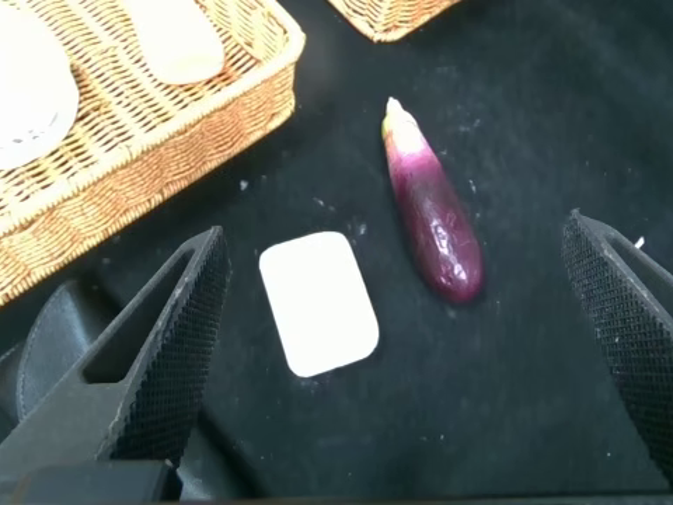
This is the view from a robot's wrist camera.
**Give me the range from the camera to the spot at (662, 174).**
It's roughly 39.2 centimetres from the lens.

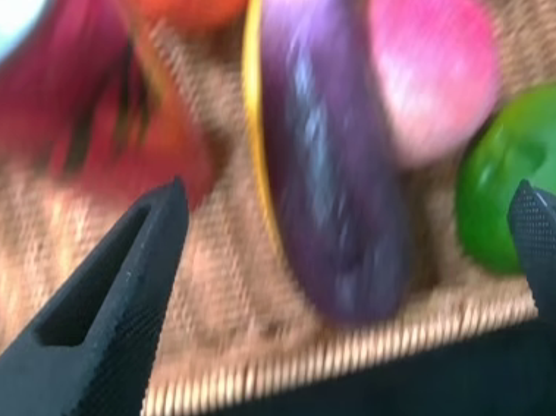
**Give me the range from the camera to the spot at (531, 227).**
It's roughly 11.7 centimetres from the lens.

